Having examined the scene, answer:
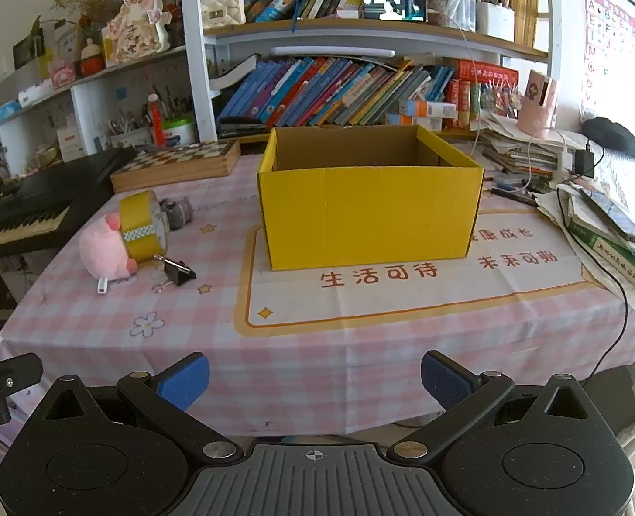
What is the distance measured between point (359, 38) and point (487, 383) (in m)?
0.912

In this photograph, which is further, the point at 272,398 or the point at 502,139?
the point at 502,139

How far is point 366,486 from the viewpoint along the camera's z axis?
0.044 meters

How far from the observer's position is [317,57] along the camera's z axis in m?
0.717

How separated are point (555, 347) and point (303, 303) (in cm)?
31.4

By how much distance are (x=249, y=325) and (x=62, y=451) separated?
261 millimetres

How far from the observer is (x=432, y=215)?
337mm

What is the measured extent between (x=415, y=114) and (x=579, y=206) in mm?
475

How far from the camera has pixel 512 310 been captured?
29.9 cm

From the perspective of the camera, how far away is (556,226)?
44.5cm

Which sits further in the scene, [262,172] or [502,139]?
[502,139]

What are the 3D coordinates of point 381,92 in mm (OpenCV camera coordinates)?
(166, -436, 767)

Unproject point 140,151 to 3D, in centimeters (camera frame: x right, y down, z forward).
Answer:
(-51.3, -31.5, 81.4)

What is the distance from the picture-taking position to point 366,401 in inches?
13.04

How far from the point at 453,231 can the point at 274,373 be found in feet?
0.816

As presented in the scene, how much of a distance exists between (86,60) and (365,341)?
0.971m

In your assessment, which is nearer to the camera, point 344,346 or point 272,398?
point 344,346

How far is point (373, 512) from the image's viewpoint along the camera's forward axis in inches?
1.50

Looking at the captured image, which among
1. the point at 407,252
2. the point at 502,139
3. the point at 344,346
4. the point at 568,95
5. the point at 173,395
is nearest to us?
the point at 173,395

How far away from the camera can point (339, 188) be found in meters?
0.312

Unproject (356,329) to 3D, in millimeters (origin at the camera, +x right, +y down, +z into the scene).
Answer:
(36, 65, 292)

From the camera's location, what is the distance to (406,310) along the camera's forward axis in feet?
1.016

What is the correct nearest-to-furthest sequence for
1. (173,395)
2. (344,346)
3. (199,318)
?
(173,395) < (344,346) < (199,318)
